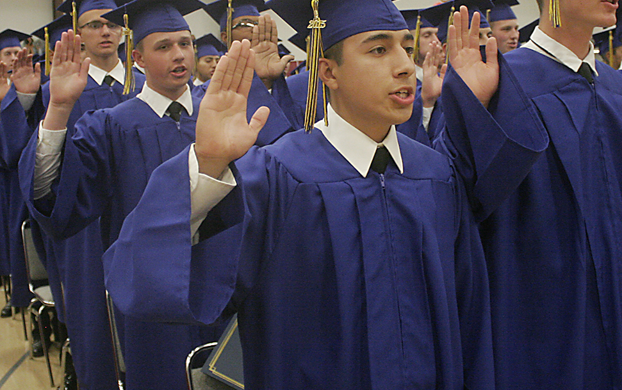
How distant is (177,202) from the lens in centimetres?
154

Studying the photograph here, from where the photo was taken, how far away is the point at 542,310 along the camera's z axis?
90.1 inches

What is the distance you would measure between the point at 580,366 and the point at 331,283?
1.00 meters

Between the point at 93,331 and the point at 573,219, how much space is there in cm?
251

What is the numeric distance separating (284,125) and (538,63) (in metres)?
1.17

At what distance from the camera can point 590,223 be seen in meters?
2.29

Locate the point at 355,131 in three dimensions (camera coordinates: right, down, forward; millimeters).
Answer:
(124, -178, 1888)

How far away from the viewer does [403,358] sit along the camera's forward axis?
1776mm

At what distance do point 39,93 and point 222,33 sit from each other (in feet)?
4.29

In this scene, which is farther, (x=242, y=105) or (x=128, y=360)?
(x=128, y=360)

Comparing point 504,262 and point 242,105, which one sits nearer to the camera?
point 242,105

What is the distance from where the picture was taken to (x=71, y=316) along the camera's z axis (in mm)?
3693

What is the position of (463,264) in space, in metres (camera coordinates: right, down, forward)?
(0.46, 0.21, 2.04)

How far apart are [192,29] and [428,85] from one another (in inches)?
666

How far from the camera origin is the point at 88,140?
296 centimetres

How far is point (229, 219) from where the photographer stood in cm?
161

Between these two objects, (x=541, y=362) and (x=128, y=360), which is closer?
(x=541, y=362)

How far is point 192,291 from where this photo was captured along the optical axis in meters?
1.59

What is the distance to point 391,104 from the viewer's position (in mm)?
1863

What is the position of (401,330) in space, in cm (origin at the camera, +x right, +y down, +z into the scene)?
(24, 35, 179)

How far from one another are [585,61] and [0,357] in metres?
4.67

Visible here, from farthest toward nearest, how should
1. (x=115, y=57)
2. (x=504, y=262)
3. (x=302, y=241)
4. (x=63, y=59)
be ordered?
(x=115, y=57) > (x=63, y=59) > (x=504, y=262) > (x=302, y=241)

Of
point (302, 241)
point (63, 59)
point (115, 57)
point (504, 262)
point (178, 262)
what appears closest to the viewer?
point (178, 262)
